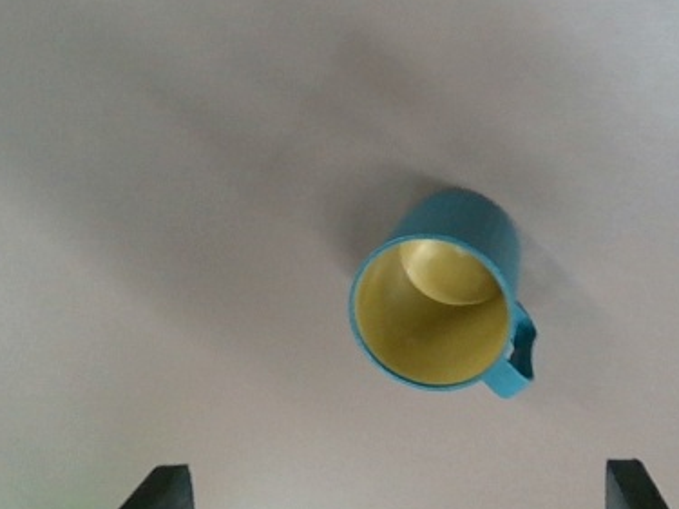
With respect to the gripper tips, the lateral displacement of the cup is 0.9 cm right.
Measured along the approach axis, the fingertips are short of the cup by 24.0 cm.
